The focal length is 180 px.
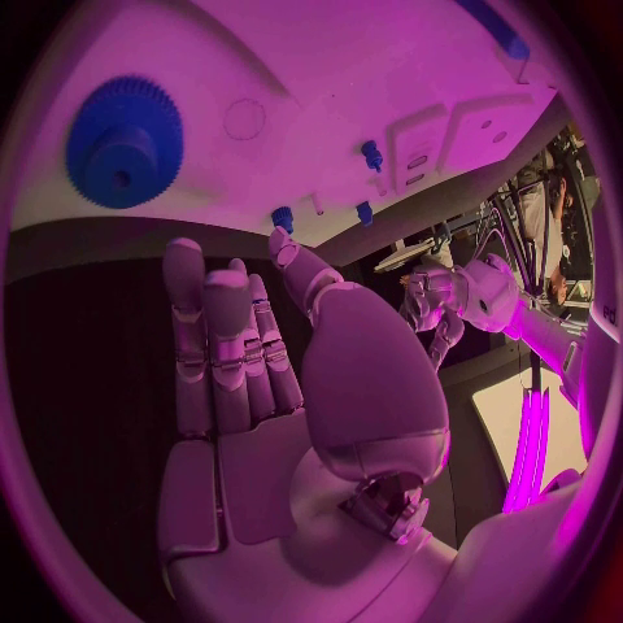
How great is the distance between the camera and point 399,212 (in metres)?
0.30

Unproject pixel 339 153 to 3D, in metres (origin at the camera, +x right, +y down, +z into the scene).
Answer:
(0.027, -0.103, 0.121)

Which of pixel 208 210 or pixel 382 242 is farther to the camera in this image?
pixel 382 242

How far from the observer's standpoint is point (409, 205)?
0.28m

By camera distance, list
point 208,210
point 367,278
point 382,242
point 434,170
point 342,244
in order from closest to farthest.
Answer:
point 208,210, point 434,170, point 342,244, point 382,242, point 367,278

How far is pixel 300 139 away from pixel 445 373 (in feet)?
10.71

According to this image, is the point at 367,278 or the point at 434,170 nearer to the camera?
the point at 434,170

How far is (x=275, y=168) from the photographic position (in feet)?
0.38

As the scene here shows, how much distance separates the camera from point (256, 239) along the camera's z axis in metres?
0.23

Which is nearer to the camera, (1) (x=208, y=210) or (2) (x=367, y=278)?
(1) (x=208, y=210)

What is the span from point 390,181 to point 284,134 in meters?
0.15

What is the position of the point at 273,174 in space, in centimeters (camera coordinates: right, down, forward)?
(-2.6, -8.6, 12.1)

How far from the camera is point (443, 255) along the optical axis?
1313mm

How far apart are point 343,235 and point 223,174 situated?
28.4cm

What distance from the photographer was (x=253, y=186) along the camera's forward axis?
12.5 cm

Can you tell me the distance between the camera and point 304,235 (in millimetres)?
265

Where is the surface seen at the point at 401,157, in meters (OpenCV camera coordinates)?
(0.091, -0.118, 0.130)

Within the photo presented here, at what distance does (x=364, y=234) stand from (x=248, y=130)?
0.35m

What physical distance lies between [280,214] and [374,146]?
4.03 inches

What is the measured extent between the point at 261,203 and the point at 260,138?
0.217ft

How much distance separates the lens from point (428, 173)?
0.17 m

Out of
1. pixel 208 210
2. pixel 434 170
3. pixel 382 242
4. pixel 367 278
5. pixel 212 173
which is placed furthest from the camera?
pixel 367 278

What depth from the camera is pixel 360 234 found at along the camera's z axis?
14.66 inches
